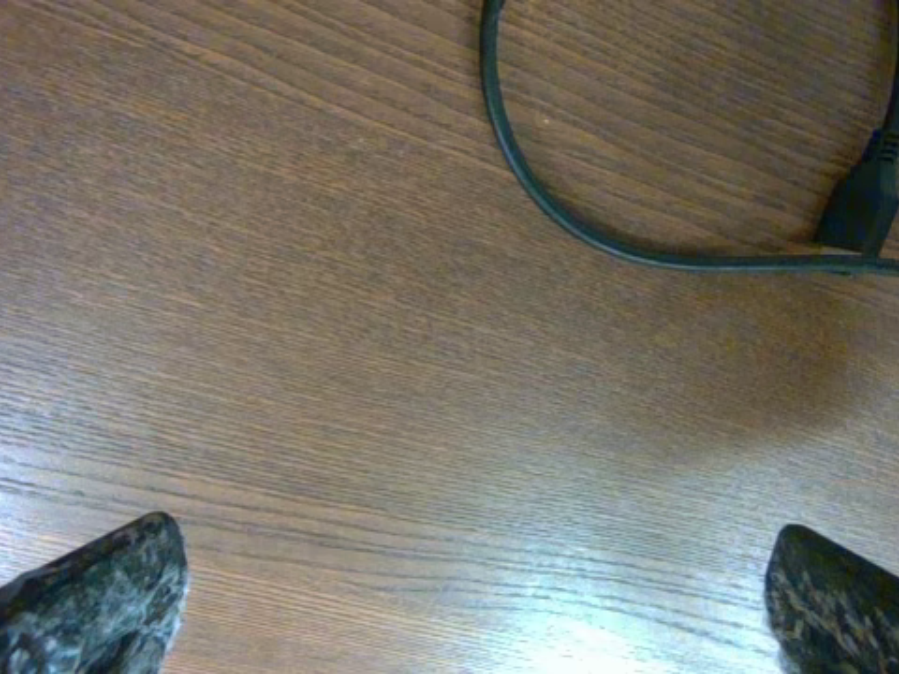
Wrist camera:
Q: Along the direction of approach, how far does the small plug seen at <864, 203> lie ahead of the tips? Give it in inches. Round it. Digits only.
A: 6
Q: To aim the TCP right at the small plug seen at <864, 203>, is that up or down in the image?
A: up
Q: gripper has to go left to reach the small plug seen at <864, 203>? Yes or no?
A: No.
